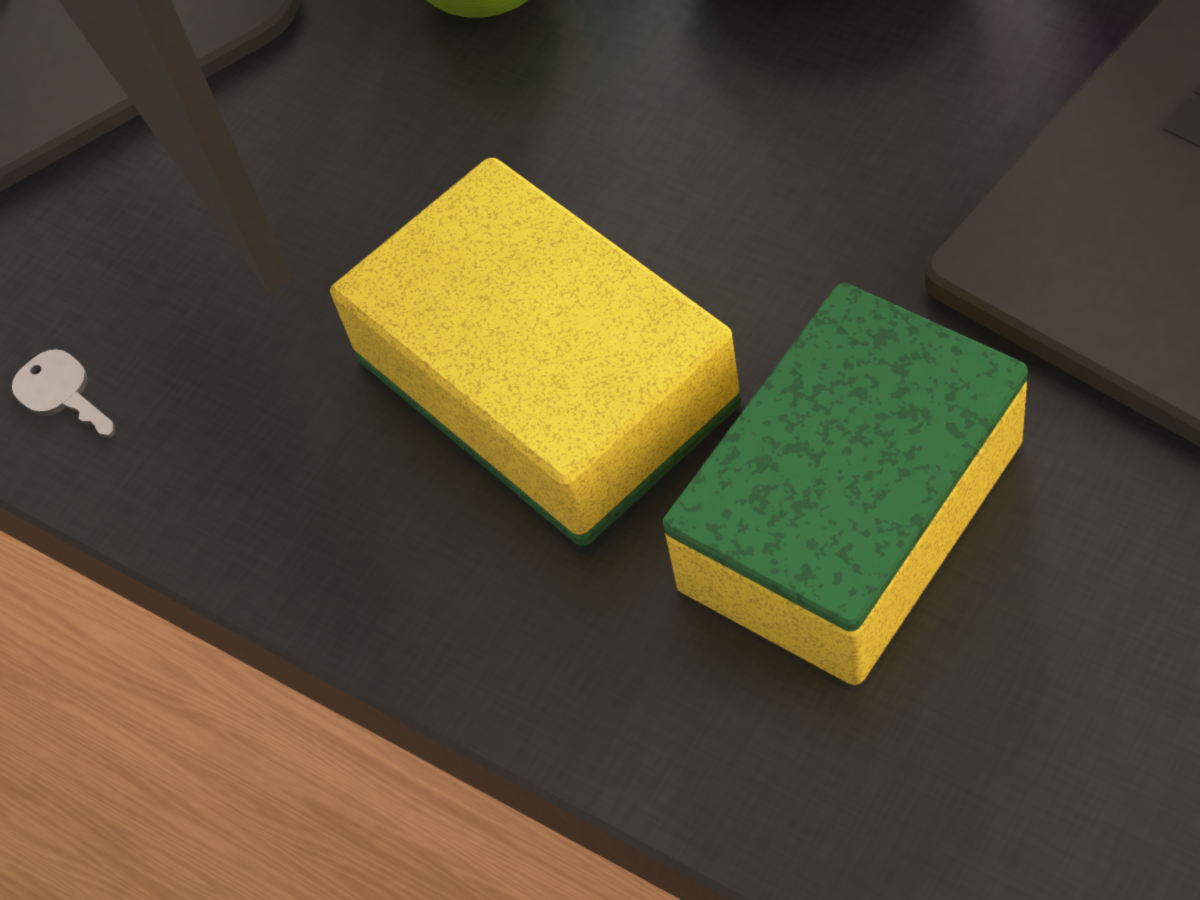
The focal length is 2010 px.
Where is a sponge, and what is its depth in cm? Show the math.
Position in the image: (540, 348)
Opposite edges: (403, 227), (680, 460)
Span in the image = sqrt((680 - 403)^2 + (460 - 227)^2) = 362 px
Physical span ≈ 11.6 cm
Depth = focal length * physical span / span in the image = 2010 * 11.6 / 362 = 64.4 cm
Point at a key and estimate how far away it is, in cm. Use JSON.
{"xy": [58, 389], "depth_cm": 67.0}
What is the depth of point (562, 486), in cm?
58.4
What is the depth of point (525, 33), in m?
0.73
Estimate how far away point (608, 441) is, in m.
0.59
